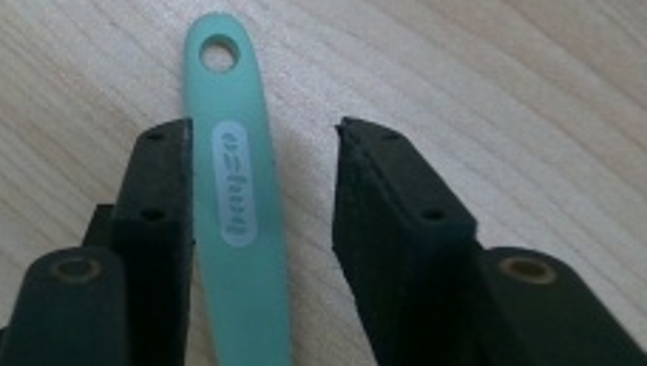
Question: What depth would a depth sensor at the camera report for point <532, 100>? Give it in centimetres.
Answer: 14.1

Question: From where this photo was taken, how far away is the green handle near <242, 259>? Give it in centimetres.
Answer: 12.6

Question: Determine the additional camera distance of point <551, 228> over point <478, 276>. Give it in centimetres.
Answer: 6.9

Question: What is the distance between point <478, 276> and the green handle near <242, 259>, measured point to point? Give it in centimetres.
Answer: 6.2

